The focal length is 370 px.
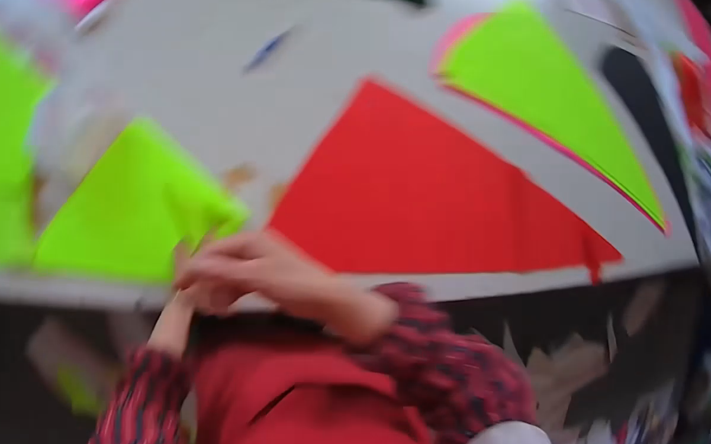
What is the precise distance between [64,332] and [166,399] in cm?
120.5

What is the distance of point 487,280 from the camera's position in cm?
68.2

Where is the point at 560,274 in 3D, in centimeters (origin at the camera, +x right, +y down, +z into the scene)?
(48.9, 11.6, 75.6)

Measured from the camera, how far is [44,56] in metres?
0.437

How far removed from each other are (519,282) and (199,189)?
2.085ft

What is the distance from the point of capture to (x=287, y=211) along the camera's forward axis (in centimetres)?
58.7

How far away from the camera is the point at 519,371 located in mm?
315

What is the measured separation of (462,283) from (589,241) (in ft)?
1.391

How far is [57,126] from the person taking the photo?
44.6 cm

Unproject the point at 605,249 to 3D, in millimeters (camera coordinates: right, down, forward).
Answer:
(686, 68, 814)

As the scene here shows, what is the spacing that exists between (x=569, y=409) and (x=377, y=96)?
225.6 centimetres

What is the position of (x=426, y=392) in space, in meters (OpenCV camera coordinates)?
(0.076, 0.163, 0.329)

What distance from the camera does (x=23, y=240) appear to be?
0.435 metres

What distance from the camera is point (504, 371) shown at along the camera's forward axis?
31.2cm

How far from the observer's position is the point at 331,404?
14.76 inches

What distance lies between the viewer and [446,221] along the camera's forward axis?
25.63 inches

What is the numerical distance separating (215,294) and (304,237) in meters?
0.308
